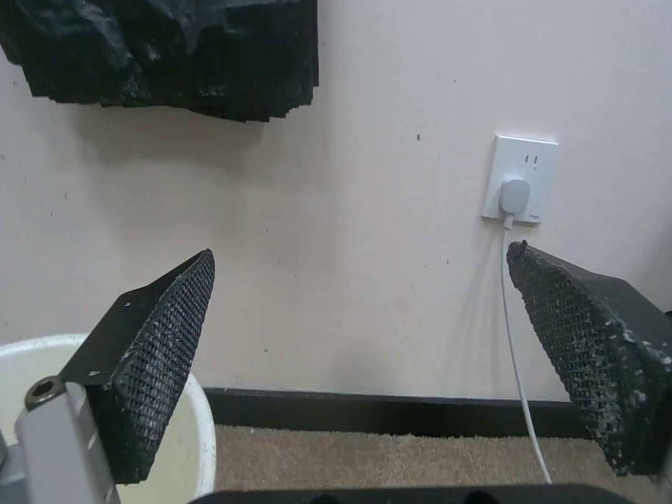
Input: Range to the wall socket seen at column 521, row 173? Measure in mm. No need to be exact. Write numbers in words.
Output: Four hundred eighty-seven millimetres
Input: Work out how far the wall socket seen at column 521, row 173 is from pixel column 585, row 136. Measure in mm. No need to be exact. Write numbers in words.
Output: Ninety-four millimetres
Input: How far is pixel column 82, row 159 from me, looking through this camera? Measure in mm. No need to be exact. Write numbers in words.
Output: Four hundred seventy-nine millimetres
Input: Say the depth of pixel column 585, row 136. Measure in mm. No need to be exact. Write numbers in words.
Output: Four hundred eighty-three millimetres
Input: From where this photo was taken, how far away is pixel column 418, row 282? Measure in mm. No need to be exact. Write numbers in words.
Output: Five hundred forty-eight millimetres
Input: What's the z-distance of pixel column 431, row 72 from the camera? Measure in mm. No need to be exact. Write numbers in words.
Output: Four hundred fifty-five millimetres
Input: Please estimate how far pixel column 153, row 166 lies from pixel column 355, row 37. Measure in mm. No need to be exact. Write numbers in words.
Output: Three hundred four millimetres
